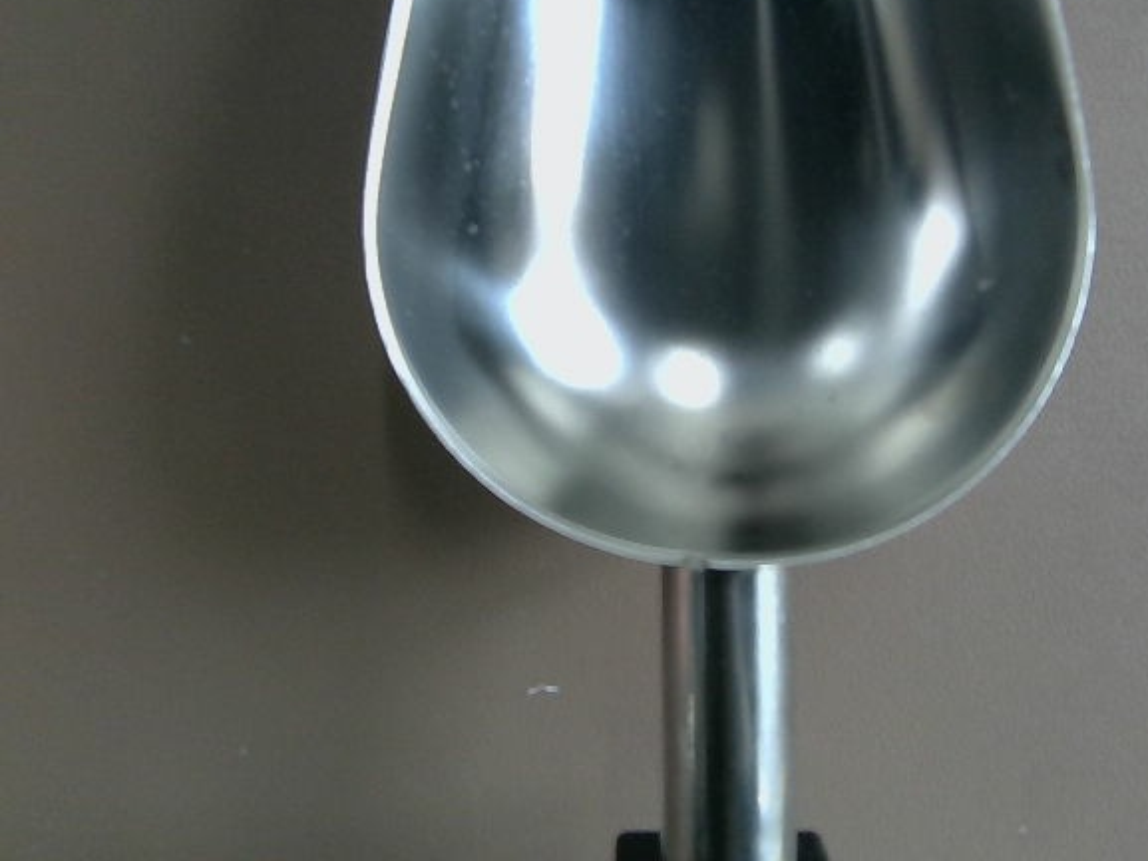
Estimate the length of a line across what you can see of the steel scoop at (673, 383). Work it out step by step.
Real span ≈ 8.8 cm
Edges: (404, 383), (1051, 383)
Span in pixels = 1051 − 404 = 647 px
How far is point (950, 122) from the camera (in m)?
0.137
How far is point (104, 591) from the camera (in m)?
0.172
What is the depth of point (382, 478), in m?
0.170
